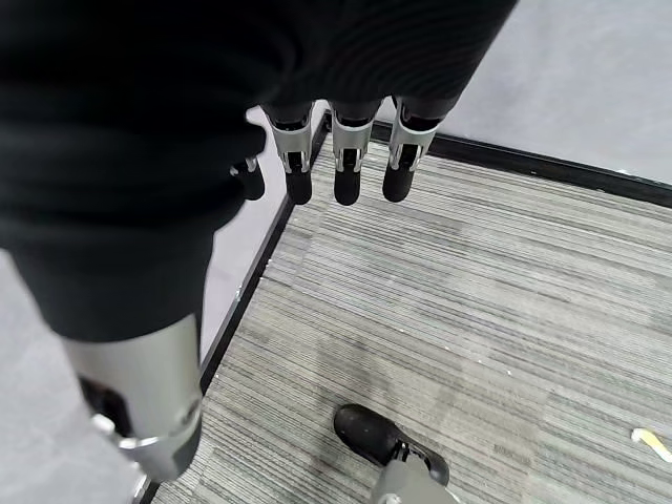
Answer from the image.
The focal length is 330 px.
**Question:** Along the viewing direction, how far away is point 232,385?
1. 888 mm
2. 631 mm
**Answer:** 2

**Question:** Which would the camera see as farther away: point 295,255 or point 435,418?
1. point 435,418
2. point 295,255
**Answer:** 2

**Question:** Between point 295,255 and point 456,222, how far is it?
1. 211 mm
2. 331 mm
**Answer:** 2

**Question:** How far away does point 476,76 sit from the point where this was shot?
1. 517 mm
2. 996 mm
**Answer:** 1

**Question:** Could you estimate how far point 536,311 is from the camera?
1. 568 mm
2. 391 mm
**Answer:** 1

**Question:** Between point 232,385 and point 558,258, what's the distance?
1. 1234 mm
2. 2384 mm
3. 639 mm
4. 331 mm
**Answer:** 3

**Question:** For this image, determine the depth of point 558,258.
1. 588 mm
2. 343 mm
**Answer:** 1

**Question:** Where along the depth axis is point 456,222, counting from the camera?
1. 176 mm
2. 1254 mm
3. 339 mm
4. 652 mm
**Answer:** 4

